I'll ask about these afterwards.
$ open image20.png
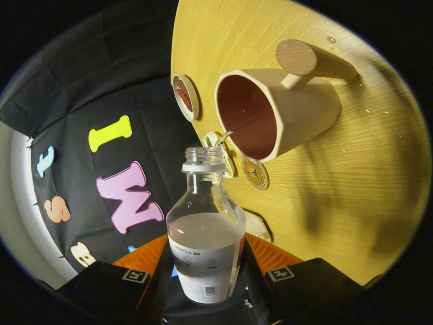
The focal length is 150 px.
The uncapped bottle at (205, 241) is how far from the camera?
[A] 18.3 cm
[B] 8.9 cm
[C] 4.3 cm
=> B
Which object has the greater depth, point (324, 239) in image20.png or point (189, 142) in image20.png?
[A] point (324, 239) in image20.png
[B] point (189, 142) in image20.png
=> B
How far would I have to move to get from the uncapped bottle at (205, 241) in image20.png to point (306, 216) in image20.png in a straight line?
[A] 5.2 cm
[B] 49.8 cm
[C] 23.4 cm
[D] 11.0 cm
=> C
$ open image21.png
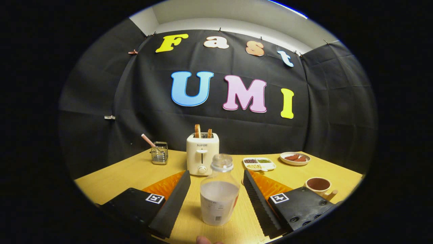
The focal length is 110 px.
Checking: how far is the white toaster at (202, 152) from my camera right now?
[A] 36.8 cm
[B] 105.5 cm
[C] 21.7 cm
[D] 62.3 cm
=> A
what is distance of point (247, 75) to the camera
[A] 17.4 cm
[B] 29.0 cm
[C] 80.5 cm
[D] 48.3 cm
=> C
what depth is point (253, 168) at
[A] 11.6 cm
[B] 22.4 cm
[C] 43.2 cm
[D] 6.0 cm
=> C
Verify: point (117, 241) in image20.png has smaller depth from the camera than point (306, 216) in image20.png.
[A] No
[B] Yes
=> A
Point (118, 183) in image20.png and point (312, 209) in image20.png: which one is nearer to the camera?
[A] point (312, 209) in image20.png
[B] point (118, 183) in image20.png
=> A
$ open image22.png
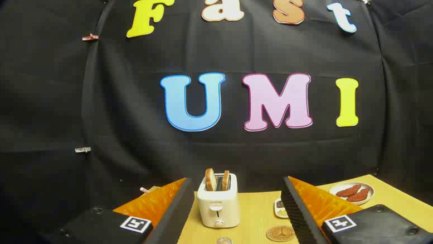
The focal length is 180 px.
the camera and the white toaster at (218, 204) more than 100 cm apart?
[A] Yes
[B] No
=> B
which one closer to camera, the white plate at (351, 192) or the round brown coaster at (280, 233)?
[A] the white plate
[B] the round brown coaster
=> B
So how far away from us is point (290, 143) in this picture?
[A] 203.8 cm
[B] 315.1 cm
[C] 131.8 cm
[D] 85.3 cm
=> D
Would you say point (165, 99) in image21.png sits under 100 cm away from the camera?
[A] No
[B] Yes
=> B
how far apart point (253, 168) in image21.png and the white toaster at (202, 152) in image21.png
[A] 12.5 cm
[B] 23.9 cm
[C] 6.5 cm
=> B
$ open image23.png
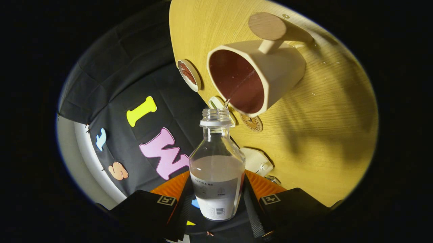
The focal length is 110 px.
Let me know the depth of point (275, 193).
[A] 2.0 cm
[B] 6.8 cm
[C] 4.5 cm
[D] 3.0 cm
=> B
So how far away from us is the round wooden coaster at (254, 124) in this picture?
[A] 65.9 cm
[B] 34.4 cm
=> B
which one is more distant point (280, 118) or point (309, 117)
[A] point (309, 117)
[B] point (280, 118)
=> B
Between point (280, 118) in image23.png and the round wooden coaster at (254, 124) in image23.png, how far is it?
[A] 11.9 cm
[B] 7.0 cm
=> A
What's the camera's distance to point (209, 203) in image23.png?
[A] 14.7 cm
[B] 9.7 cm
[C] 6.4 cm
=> B
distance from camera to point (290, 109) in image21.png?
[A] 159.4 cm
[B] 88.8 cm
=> B
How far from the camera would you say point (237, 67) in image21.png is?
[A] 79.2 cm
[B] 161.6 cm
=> A
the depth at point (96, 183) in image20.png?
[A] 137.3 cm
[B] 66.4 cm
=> B
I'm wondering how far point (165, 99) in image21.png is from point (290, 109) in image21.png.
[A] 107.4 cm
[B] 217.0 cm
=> A
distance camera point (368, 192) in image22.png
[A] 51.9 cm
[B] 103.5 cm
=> A
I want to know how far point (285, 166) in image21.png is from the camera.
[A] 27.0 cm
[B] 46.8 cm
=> B
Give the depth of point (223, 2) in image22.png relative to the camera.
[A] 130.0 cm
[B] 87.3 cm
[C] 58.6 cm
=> B
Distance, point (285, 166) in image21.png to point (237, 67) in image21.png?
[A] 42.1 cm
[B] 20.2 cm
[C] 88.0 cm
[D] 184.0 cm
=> C
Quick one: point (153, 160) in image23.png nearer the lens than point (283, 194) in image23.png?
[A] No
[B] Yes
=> A
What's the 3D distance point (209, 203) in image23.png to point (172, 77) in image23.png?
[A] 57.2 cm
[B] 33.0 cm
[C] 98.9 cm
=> C
